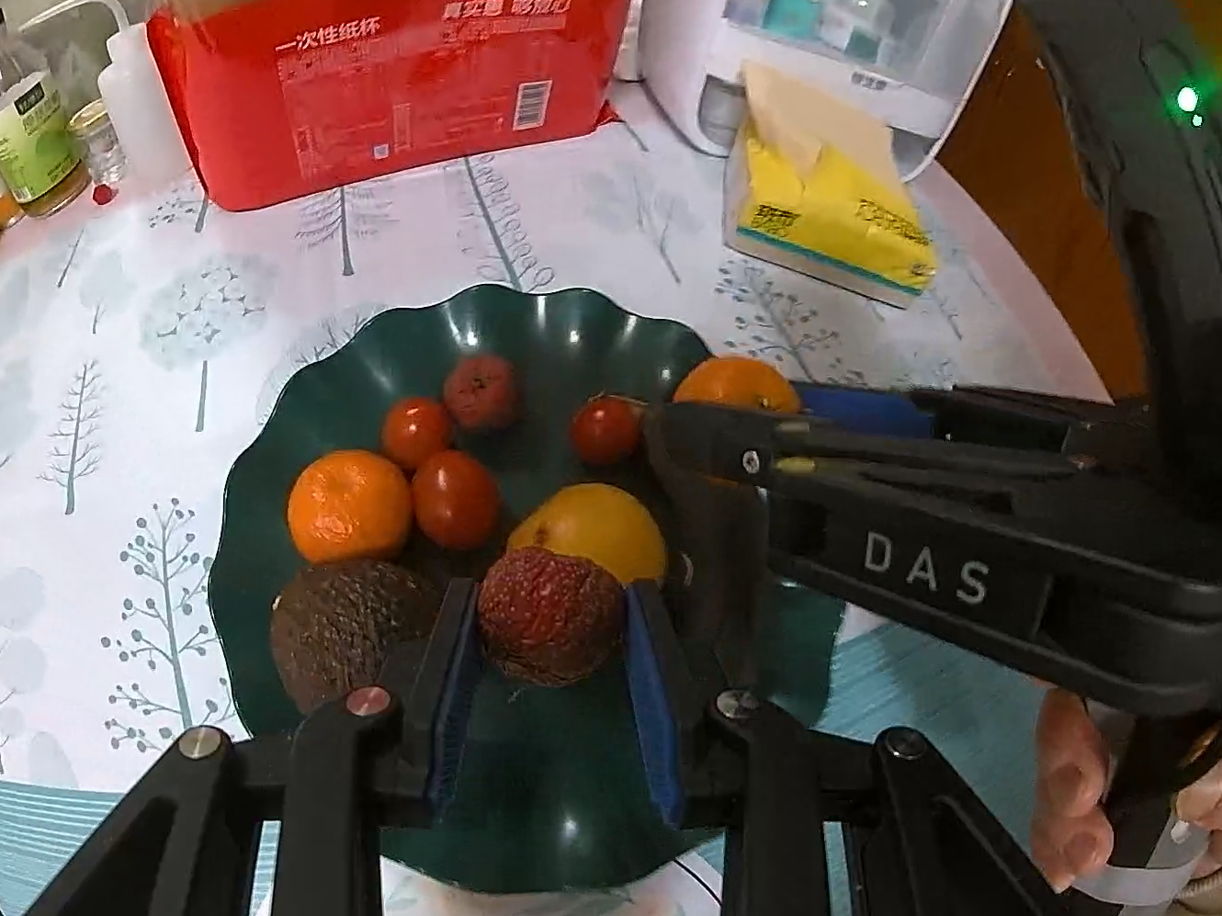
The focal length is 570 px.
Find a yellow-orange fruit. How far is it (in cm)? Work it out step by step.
Location: (594, 530)
Edge pixels: (534, 511), (666, 548)
Apparent size = √((666 - 534)² + (548 - 511)²) = 137 px
Physical size ≈ 4.5 cm
Distance = focal length × physical size / apparent size = 570 × 4.5 / 137 = 18.7 cm
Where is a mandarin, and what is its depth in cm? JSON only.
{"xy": [350, 505], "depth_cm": 18.3}
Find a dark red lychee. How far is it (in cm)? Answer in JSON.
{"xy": [549, 613], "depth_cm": 10.8}
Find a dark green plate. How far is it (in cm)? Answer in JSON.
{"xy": [364, 365], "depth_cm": 22.9}
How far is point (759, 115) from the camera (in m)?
0.275
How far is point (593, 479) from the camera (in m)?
0.232
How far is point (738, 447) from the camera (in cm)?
12.5
